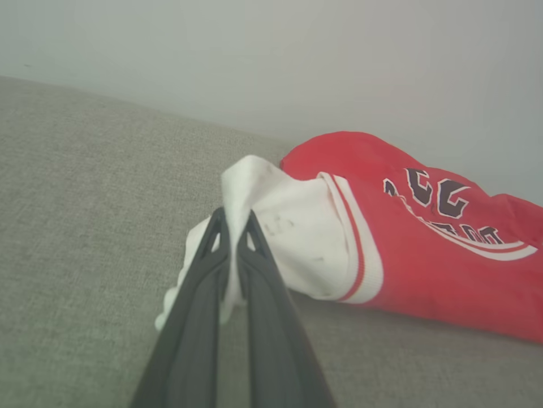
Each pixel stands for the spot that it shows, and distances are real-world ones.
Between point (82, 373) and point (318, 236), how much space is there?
111 millimetres

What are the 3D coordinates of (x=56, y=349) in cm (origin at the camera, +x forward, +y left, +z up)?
(10.6, 9.0, -6.1)

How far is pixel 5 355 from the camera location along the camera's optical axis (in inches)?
3.84

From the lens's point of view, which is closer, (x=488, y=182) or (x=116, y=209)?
(x=116, y=209)

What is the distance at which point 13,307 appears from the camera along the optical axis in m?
0.110

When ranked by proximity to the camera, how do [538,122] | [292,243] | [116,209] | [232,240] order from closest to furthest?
[232,240] < [292,243] < [116,209] < [538,122]

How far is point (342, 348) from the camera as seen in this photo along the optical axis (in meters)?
0.151

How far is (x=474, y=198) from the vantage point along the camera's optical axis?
307 mm

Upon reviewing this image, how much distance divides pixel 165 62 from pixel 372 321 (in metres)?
0.415

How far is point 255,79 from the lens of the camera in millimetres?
414

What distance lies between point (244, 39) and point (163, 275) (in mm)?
356

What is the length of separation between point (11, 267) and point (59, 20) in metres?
0.400

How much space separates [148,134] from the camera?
0.244 m

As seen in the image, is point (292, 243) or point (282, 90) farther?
point (282, 90)

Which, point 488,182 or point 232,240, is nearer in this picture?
point 232,240

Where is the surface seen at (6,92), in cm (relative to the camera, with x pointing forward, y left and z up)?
(22.9, 25.4, 10.7)

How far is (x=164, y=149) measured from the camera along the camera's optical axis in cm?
23.2

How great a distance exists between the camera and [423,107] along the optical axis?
0.460 meters

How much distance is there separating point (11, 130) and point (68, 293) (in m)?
0.160

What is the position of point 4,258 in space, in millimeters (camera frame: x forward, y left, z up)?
(122, 133, -27)

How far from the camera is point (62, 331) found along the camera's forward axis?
4.36 inches

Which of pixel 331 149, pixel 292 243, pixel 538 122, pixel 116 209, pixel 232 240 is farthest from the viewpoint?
pixel 538 122

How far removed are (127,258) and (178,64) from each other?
348 mm
